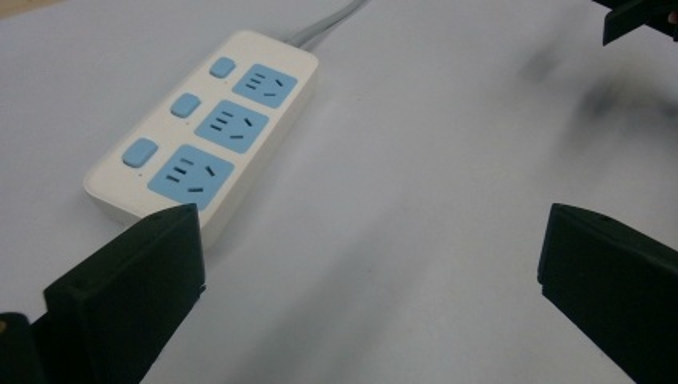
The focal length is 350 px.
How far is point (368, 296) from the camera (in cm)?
20.0
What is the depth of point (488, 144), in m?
0.282
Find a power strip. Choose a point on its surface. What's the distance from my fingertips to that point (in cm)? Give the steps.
Where the fingertips would meet: at (368, 215), depth ≈ 11.4 cm
Power strip: at (191, 156), depth ≈ 19.5 cm
Forward = object depth − fingertip depth = 19.5 − 11.4 = 8.1 cm
Right of the fingertips ≈ -9.3 cm
Down from the fingertips ≈ -2.8 cm
Distance = √(forward² + right² + down²) = √(8.1² + (-9.3)² + (-2.8)²) = 12.6 cm
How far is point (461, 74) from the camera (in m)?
0.326
